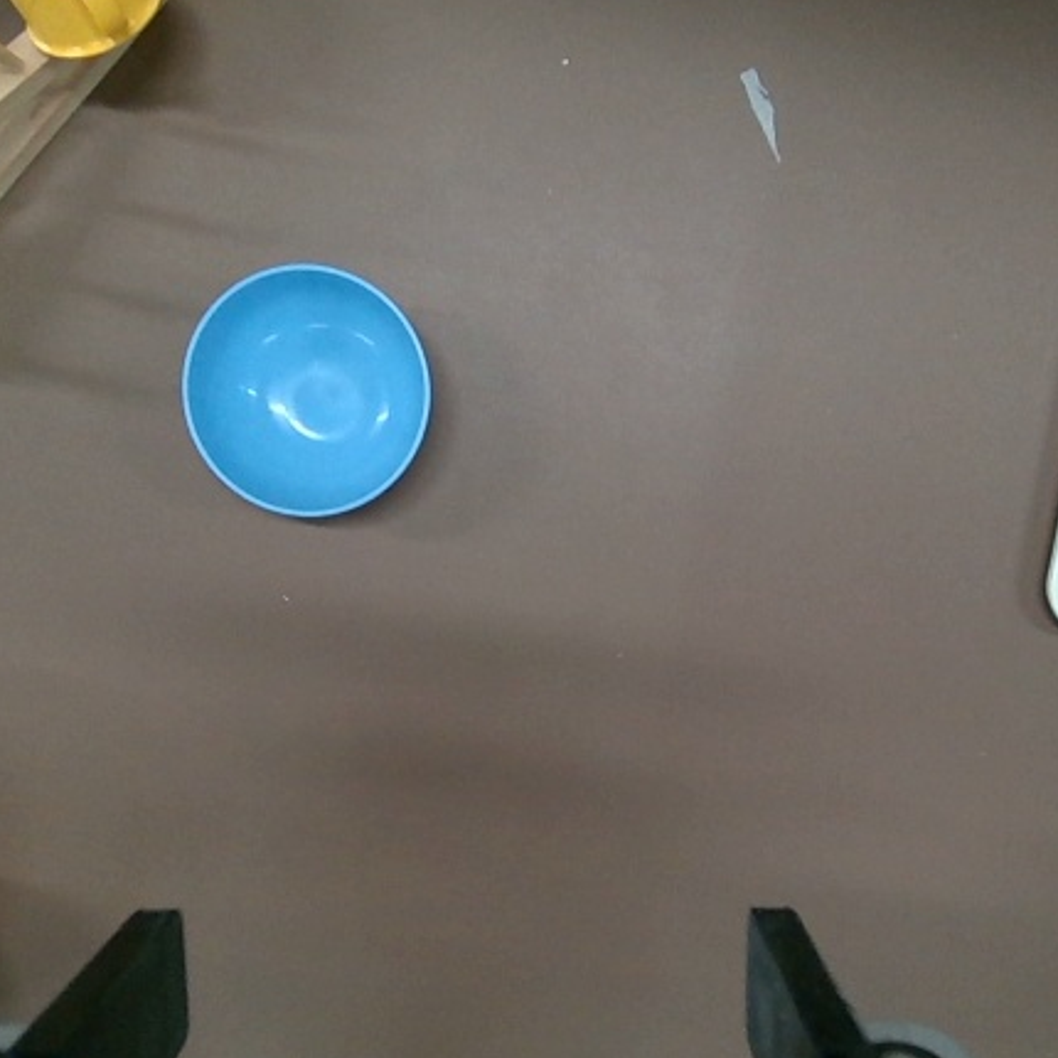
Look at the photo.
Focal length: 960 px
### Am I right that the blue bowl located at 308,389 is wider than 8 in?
nope

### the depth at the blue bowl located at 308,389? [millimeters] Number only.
552

